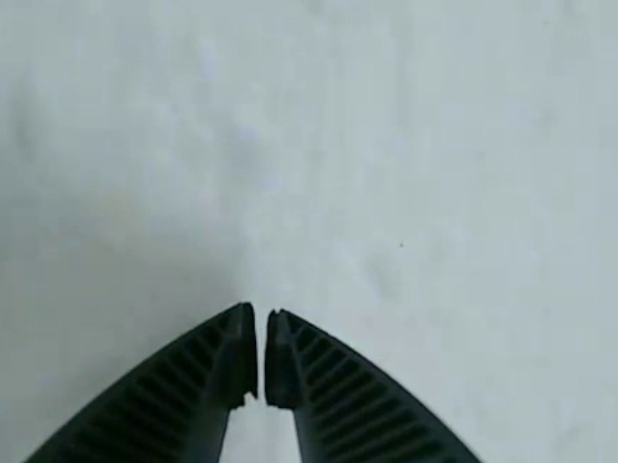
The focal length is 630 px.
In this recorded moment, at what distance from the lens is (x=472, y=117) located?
13.8 centimetres

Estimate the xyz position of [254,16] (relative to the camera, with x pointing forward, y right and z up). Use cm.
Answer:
(12.1, -1.0, 4.1)

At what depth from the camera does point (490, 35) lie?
137 mm

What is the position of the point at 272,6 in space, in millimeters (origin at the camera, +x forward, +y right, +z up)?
(122, -7, 43)

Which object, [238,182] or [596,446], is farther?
[596,446]

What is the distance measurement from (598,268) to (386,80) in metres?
0.069

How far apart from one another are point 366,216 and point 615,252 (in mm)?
65

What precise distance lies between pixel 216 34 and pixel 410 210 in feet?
0.175

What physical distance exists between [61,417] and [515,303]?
100mm

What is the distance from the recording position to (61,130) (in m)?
0.113

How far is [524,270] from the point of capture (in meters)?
0.146

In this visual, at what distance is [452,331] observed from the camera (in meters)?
0.142

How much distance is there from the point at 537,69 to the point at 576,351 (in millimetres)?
67

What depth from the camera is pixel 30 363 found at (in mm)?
115

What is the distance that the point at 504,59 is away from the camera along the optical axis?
138 millimetres

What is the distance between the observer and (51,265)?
4.52 inches

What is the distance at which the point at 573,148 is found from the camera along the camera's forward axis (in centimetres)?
14.6

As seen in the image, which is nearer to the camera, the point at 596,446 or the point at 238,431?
the point at 238,431

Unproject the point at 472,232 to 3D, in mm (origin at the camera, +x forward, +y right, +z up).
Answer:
(141, 36, 0)

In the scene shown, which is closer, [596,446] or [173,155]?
[173,155]

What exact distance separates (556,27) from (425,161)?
0.042m
